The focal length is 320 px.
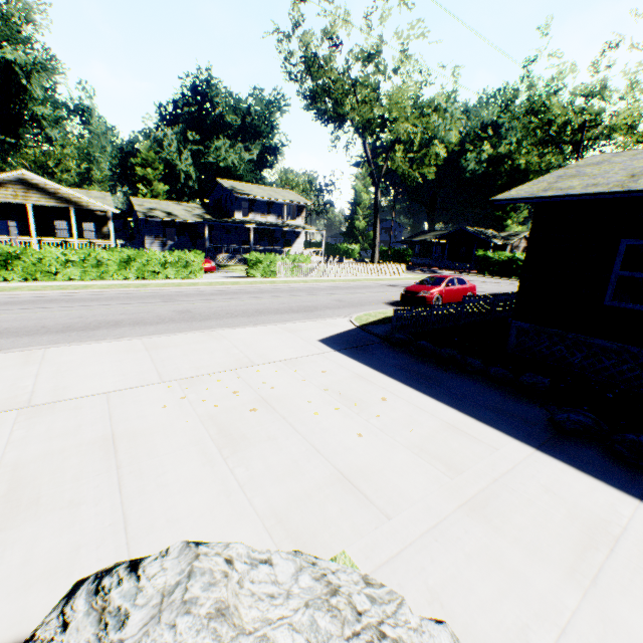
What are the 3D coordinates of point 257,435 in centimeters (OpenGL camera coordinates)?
(-103, -183, -517)

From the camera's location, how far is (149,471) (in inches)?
167

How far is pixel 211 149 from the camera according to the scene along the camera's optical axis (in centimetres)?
4978

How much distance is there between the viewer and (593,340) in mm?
8258

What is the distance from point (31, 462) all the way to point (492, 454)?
659 centimetres

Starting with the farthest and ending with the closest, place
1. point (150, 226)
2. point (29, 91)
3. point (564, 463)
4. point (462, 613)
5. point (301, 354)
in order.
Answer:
point (29, 91) → point (150, 226) → point (301, 354) → point (564, 463) → point (462, 613)

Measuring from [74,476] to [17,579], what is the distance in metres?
1.33

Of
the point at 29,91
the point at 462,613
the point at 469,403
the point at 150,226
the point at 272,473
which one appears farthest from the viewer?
the point at 29,91

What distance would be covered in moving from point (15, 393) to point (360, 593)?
7070 millimetres

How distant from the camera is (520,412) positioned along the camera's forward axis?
6441 millimetres

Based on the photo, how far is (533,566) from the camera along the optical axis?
328cm

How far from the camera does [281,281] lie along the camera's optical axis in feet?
76.2

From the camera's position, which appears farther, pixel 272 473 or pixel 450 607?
pixel 272 473

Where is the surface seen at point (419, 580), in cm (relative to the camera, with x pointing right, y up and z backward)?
(94, -247, -307)

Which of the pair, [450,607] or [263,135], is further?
[263,135]

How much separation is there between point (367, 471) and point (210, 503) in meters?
2.07

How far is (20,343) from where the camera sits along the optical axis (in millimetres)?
8477

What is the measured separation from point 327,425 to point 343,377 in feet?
7.02

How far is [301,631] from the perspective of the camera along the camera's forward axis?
67.4 inches

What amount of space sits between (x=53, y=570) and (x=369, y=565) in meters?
2.95

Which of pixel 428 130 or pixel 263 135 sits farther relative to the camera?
pixel 263 135

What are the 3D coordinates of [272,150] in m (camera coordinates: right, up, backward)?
(-8.31, 29.20, -54.81)

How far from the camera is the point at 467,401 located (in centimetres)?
677
